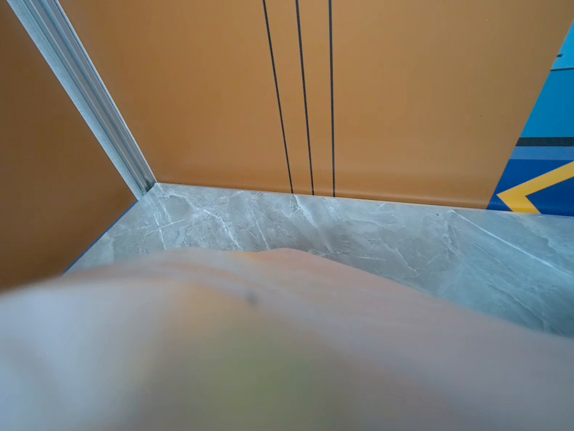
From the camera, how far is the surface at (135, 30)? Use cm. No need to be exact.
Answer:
roughly 33 centimeters
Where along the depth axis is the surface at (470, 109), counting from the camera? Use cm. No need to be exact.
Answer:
roughly 29 centimeters
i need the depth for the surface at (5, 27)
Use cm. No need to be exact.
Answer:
roughly 31 centimeters
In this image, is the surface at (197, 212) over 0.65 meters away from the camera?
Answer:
nope
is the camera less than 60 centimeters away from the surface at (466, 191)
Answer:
yep
